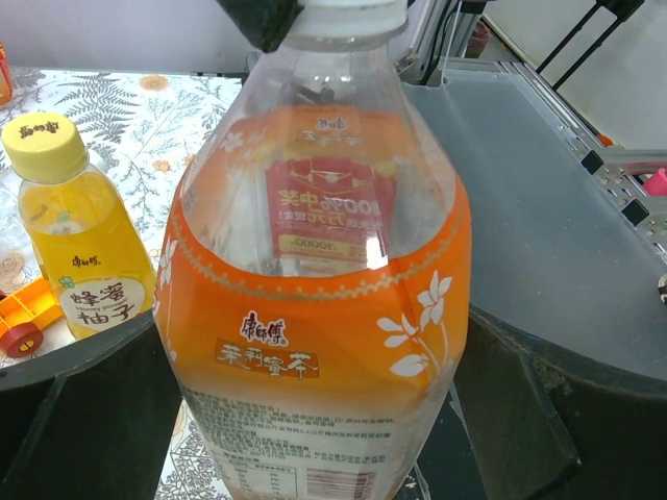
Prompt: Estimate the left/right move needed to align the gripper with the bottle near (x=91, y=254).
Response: 12.4 centimeters left

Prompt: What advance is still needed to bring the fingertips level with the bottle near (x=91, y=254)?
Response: 5.5 centimeters

